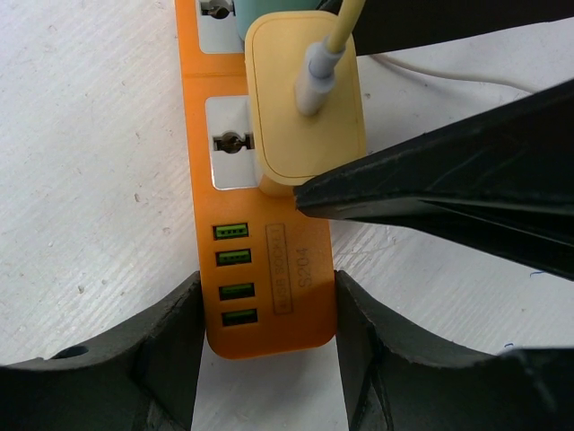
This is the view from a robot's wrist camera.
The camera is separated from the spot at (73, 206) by 14.5 centimetres.
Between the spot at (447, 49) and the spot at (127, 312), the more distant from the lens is the spot at (447, 49).
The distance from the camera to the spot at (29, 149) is 14.2 centimetres.
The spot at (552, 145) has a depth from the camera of 4.2 centimetres.
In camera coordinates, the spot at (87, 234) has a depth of 14.5 centimetres.
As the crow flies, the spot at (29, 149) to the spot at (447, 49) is 19.8 centimetres.
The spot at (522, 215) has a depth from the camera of 6.3 centimetres.
